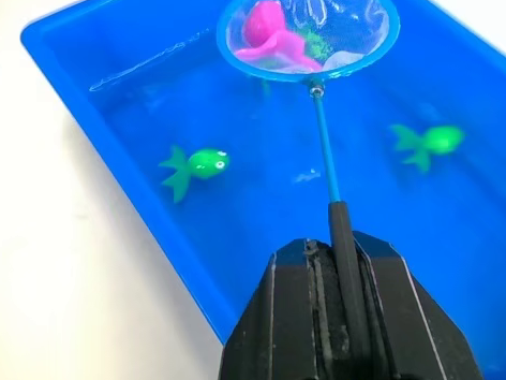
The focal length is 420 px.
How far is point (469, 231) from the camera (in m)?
0.221
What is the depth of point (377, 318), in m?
0.064
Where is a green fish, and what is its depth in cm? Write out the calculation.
Pixel: (207, 163)
Edges: (162, 184), (212, 148)
Size in the image = sqrt((212 - 162)^2 + (184 - 148)^2) = 62 px
Physical size: about 3.5 cm
Distance = focal length * physical size / size in the image = 420 * 3.5 / 62 = 23.7 cm
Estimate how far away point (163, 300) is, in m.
0.222
